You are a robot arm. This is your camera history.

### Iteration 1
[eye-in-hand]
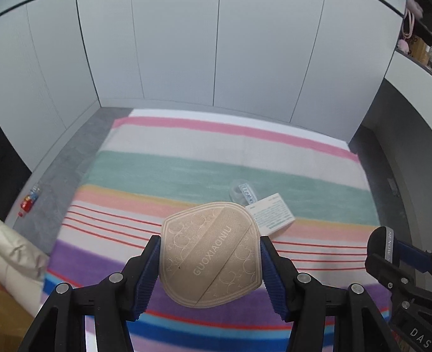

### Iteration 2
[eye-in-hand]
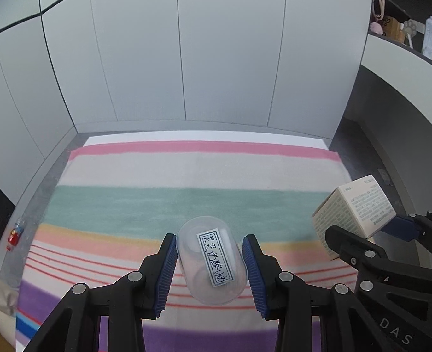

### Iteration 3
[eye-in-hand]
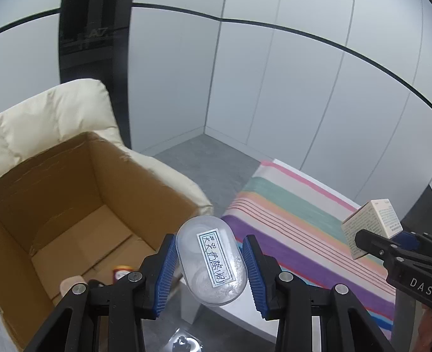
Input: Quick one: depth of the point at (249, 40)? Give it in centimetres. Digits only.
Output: 111.5
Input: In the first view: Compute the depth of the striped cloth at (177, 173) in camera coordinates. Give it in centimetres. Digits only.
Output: 31.4
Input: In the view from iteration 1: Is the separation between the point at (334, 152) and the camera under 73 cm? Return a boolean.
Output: True
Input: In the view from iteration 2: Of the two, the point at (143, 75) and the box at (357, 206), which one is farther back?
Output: point at (143, 75)
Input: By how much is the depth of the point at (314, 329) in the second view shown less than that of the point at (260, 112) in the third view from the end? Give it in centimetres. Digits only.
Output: 94.3
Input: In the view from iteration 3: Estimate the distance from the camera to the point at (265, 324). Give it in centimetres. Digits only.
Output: 26.3
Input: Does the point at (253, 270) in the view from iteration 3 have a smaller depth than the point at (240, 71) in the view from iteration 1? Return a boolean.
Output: True
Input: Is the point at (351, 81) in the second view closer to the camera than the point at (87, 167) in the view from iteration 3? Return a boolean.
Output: False
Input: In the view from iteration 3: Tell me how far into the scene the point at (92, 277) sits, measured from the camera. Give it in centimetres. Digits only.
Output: 30.1
